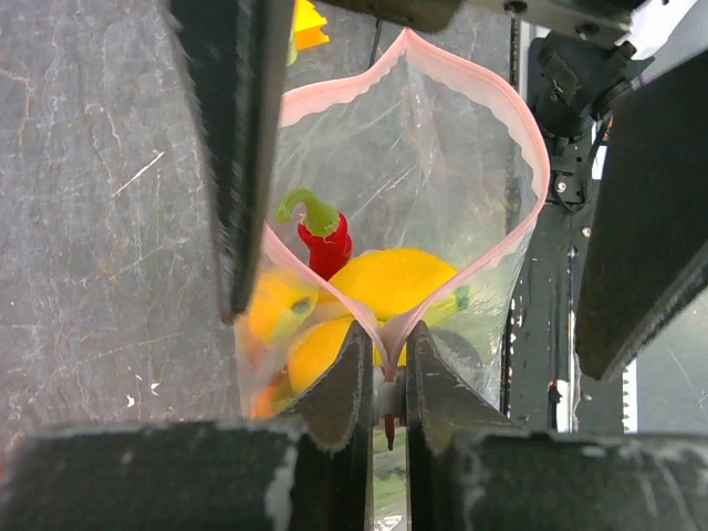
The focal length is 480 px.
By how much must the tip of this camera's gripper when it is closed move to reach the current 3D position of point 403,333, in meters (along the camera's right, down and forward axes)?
(0.001, -0.001, -0.025)

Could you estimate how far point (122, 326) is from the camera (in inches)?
19.08

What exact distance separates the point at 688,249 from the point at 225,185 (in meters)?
0.090

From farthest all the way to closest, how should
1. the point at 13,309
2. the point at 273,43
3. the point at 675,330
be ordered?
the point at 13,309, the point at 675,330, the point at 273,43

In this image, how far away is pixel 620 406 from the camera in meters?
0.440

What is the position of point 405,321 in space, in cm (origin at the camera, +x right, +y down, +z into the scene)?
(1.5, 1.6, 13.3)

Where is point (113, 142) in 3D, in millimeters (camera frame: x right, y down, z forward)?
(-254, -131, 531)

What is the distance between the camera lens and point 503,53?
0.539m

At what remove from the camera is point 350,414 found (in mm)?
77

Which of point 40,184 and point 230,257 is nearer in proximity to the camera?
point 230,257

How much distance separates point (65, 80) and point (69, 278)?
0.225 meters

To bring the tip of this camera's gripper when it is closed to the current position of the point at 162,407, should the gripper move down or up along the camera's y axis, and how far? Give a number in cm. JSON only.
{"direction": "down", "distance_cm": 11.5}

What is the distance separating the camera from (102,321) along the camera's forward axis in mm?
487

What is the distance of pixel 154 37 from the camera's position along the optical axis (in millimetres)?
560

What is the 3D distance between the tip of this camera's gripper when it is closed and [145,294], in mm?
405

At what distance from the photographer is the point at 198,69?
0.070 metres

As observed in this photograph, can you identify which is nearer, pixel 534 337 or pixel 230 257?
pixel 230 257

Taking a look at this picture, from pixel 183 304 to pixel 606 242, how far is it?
1.439 ft

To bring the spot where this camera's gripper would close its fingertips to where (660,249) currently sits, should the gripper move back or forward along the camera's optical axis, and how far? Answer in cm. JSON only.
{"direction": "back", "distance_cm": 5.1}

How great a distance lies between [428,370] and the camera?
96mm

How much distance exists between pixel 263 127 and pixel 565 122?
471 mm

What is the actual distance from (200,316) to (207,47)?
442 mm

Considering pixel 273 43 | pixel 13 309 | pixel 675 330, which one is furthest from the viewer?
pixel 13 309

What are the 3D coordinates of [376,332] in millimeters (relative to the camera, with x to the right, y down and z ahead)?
(6, 17, 124)

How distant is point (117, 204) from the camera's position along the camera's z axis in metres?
0.514

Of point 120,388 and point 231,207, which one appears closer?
point 231,207

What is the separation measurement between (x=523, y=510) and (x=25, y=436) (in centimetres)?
55.3
